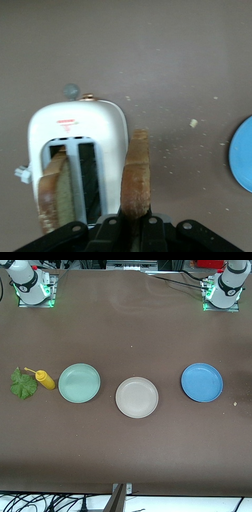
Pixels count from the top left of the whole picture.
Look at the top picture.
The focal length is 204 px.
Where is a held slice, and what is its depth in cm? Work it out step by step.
Location: (135, 179)
Opposite edges: (122, 175), (150, 175)
Apparent size = 150 - 122 = 28 px
Real size ≈ 1.7 cm
Depth = focal length × real size / apparent size = 204 × 1.7 / 28 = 12.4 cm
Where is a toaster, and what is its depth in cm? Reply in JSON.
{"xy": [79, 126], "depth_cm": 28.8}
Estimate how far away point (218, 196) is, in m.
0.48
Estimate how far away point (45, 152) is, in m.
0.29
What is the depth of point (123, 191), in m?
0.12
